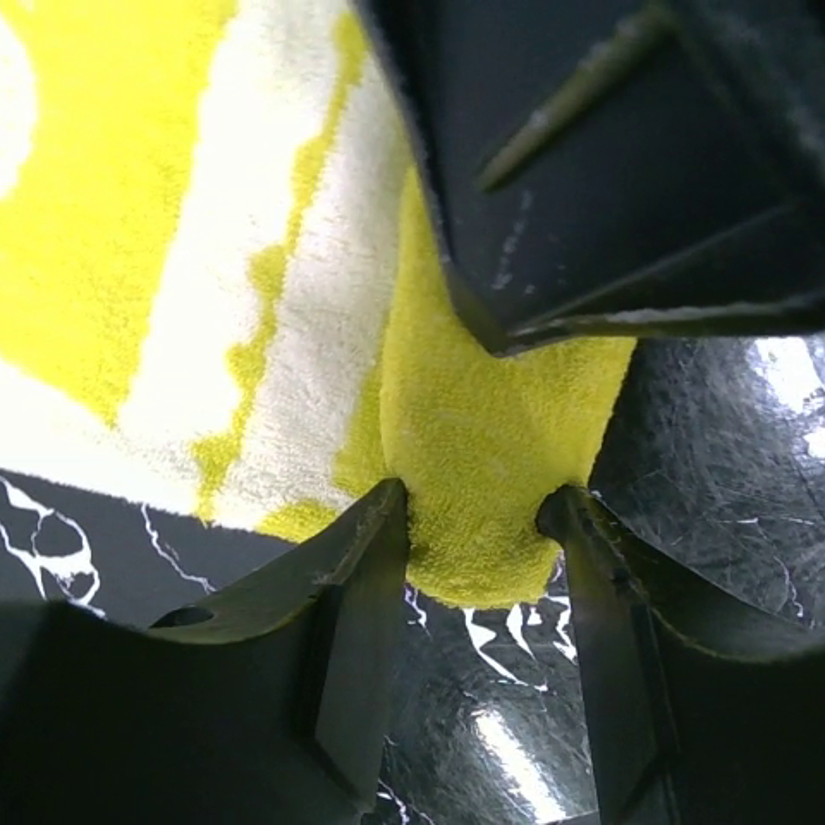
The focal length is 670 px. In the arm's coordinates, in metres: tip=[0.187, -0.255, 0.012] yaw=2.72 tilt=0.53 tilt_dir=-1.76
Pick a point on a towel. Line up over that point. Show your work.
Towel: pixel (201, 322)
Where the gripper would land: (487, 505)
Gap right in the image ≈ -0.058 m
Gap up in the image ≈ 0.041 m
Image right, in the arm's axes = (cos(yaw), sin(yaw)) = (cos(2.72), sin(2.72)) = (-0.912, 0.409)
Image up, in the arm's axes = (-sin(yaw), cos(yaw)) = (-0.409, -0.912)
Move = gap right × image right + gap up × image up = -0.058 × (-0.912, 0.409) + 0.041 × (-0.409, -0.912) = (0.036, -0.061) m
Goal = tip + move = (0.187, -0.255) + (0.036, -0.061) = (0.223, -0.316) m
Distance to move = √(0.036² + (-0.061)²) = 0.071 m
Lined up before moving (within 0.02 m)? 0.071 ≥ 0.02, so no
